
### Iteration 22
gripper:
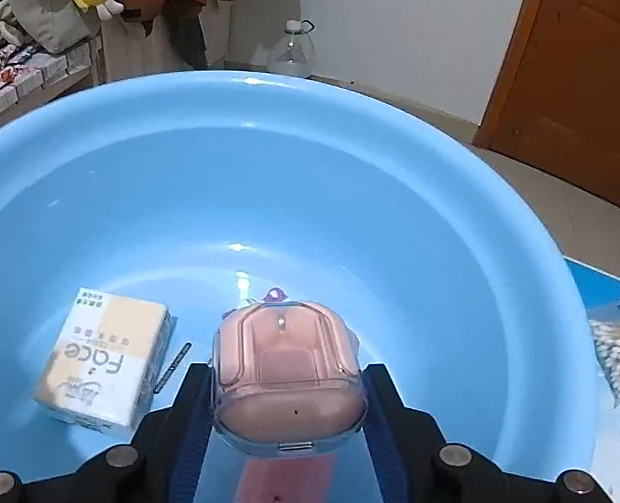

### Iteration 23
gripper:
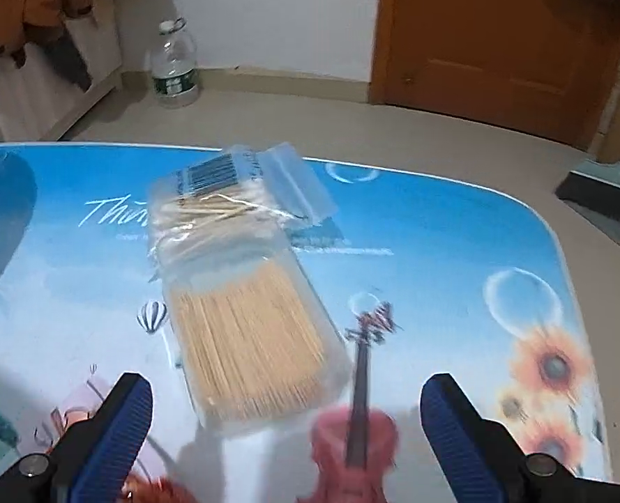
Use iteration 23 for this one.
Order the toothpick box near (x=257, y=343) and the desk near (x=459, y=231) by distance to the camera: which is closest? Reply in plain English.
Comparing how far the toothpick box near (x=257, y=343) and the desk near (x=459, y=231) are from the camera, the nearer is the toothpick box.
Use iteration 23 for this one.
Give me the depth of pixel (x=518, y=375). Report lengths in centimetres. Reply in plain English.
Along the camera's viewing axis, pixel (x=518, y=375) is 18.3cm out.
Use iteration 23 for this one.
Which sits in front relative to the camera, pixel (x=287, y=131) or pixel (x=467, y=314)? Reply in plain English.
Of pixel (x=287, y=131) and pixel (x=467, y=314), nearest the camera position is pixel (x=467, y=314).
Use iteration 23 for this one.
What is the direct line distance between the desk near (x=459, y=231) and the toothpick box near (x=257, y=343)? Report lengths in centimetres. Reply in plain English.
The desk near (x=459, y=231) and the toothpick box near (x=257, y=343) are 14.4cm apart.
